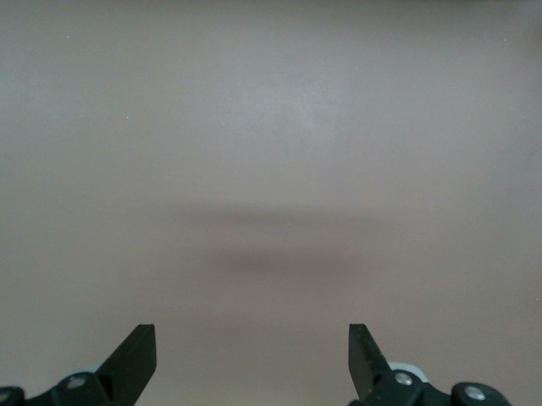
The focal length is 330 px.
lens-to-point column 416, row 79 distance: 56.0 centimeters
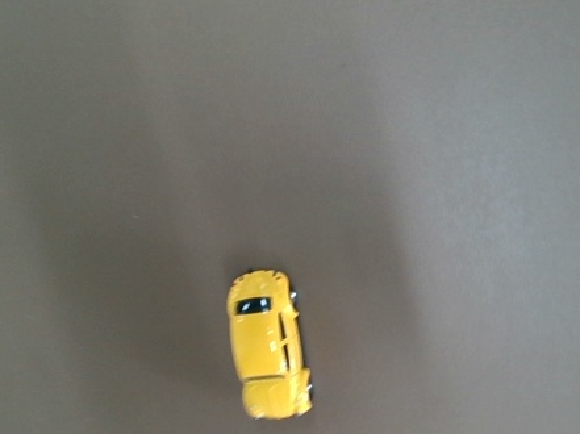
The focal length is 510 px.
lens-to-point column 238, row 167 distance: 36.8 centimeters
